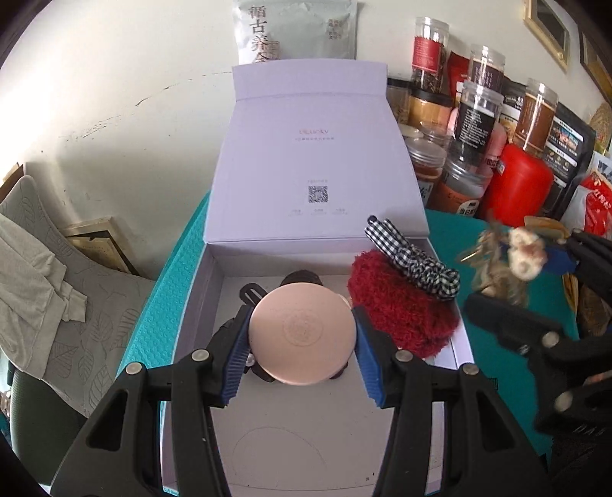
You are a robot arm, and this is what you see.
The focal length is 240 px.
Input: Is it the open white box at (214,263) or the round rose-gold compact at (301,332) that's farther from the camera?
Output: The open white box
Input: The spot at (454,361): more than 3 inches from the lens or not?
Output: Yes
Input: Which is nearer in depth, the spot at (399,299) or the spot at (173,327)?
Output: The spot at (399,299)
